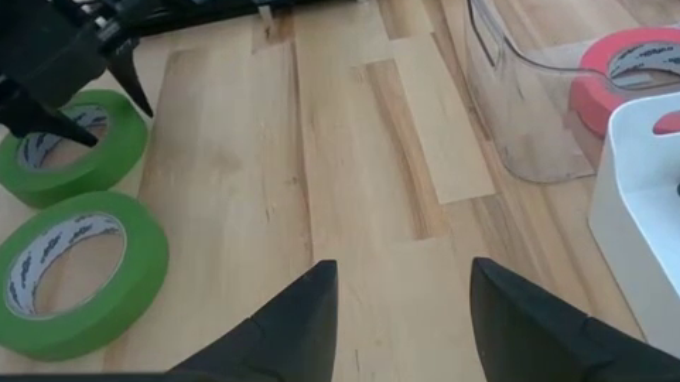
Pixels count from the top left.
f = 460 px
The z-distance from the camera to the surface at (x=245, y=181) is 14.4 inches.
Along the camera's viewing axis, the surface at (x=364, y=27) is 18.6 inches out.
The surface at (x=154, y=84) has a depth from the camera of 18.5 inches.
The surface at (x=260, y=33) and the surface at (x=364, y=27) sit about 4.4 inches from each other.
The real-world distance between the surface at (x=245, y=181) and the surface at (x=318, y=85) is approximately 4.7 inches.
